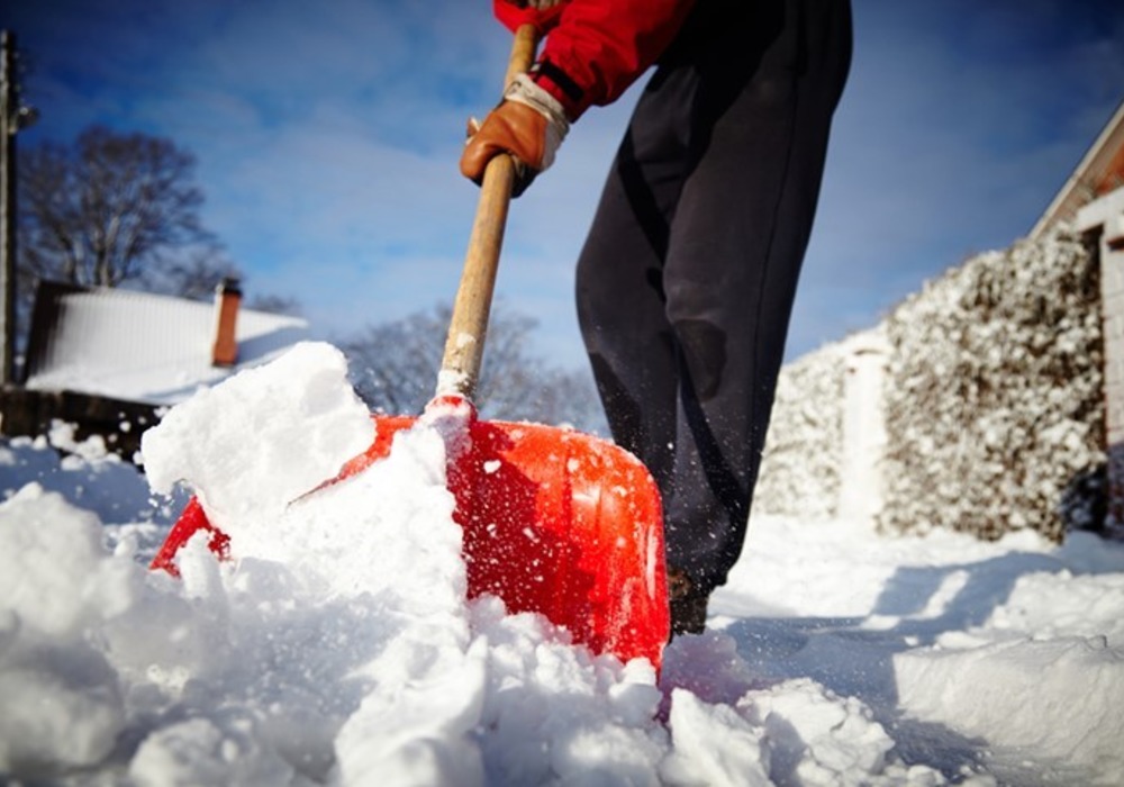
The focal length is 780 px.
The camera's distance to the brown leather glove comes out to 46.2 inches.
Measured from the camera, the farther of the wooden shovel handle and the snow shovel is the wooden shovel handle.
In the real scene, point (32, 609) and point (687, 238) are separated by 38.0 inches, point to point.
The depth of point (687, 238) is 48.6 inches.
